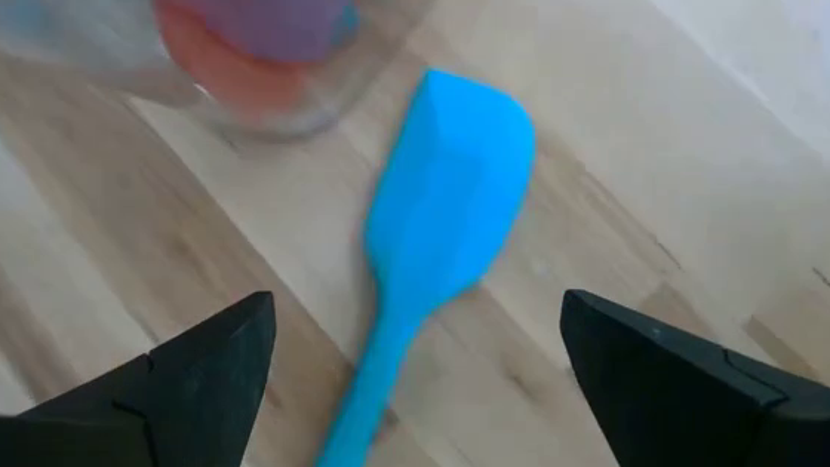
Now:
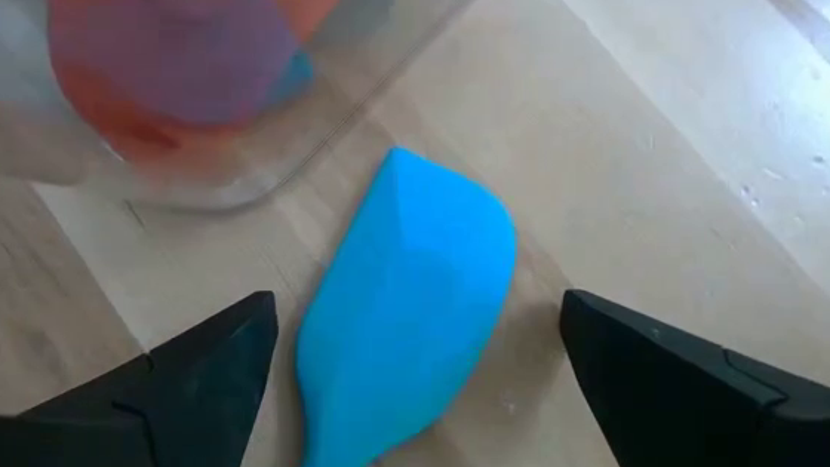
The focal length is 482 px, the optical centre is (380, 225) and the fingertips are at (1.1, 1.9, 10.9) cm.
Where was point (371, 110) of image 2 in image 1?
[408, 41]
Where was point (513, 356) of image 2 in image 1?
[541, 232]
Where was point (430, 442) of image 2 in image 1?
[476, 298]
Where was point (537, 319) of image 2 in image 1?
[561, 204]
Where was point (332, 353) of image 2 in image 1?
[395, 233]
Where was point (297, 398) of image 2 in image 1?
[369, 268]
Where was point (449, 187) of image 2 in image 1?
[476, 97]
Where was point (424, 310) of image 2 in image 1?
[465, 197]
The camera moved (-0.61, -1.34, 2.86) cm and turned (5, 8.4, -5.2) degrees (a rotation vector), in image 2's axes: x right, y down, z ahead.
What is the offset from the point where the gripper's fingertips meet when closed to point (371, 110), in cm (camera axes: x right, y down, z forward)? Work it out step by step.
In image 1: (408, 41)
Lens distortion: small
Without the rotation = (408, 41) rotated by (-5, -8.4, 5.2) degrees = (352, 88)
Disparity in y = 88 - 110 = -22 px
Pixels from centre = 88 - 225 = -137 px
Depth = (focal length × move down - pixels from centre × move ahead) / disparity = (482 × (-1.34) - (-137) × 2.86) / (-22) = (-645.88 - (-391.82)) / (-22) = -254.06 / (-22) = 11.5 cm
Right of the camera = (x - centre x) × depth / focal length = (371 - 380) × 11.5 / 482 = -0.2 cm
Down from the camera = (y - centre y) × depth / focal length = (110 - 225) × 11.5 / 482 = -2.7 cm
Offset = (right, down, depth) - fingertips = (-0.2, -2.7, 11.5) - (1.1, 1.9, 10.9) = (-1.3, -4.6, 0.6) cm
Would closing now pinch that exact spot? no
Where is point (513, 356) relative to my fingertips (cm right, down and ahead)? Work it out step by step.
In image 1: (541, 232)
Lens distortion: small
Without the rotation = (541, 232) rotated by (-5, -8.4, 5.2) degrees = (463, 284)
Disparity in y = 284 - 356 = -72 px
Pixels from centre = 284 - 225 = 59 px
Depth = (focal length × move down - pixels from centre × move ahead) / disparity = (482 × (-1.34) - 59 × 2.86) / (-72) = (-645.88 - 168.74) / (-72) = -814.62 / (-72) = 11.3 cm
Right of the camera = (x - centre x) × depth / focal length = (513 - 380) × 11.3 / 482 = 3.1 cm
Down from the camera = (y - centre y) × depth / focal length = (356 - 225) × 11.3 / 482 = 3.1 cm
Offset = (right, down, depth) - fingertips = (3.1, 3.1, 11.3) - (1.1, 1.9, 10.9) = (2.0, 1.2, 0.4) cm
Would closing now pinch that exact spot? maybe
